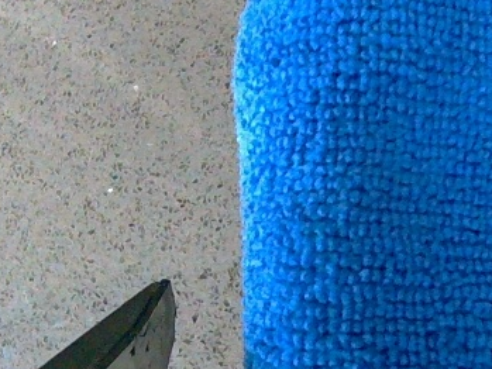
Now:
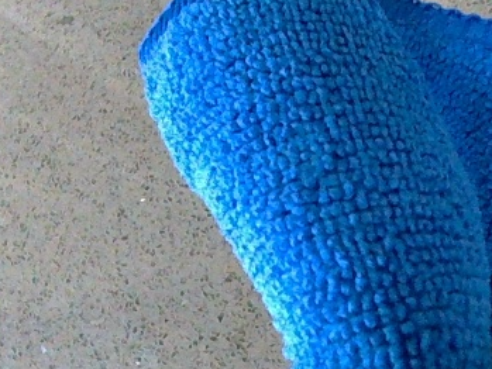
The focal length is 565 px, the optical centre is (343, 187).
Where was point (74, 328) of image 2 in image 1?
[37, 331]
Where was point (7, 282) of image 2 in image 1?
out of view
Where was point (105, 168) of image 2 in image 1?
[69, 156]
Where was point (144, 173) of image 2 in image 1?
[112, 161]
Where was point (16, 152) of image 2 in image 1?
out of view
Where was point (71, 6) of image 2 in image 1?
out of view
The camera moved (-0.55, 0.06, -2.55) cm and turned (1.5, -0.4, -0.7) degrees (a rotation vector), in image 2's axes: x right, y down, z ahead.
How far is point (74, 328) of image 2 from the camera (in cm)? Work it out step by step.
Same point in image 1: (37, 331)
Lens distortion: small
Corrected for the turn = (37, 331) rotated by (-1.5, 0.4, 0.7) degrees = (38, 343)
Disparity in x = 38 - 74 = -36 px
Pixels from centre = 38 - 343 = -305 px
Depth = (focal length × move right - pixels from centre × move ahead) / disparity = (565 × (-0.55) - (-305) × (-2.55)) / (-36) = (-310.75 - 777.75) / (-36) = -1088.5 / (-36) = 30.2 cm
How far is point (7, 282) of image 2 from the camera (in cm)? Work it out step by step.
Same point in image 1: out of view, so can't triangulate
Depth by eye ≈ 32.0 cm
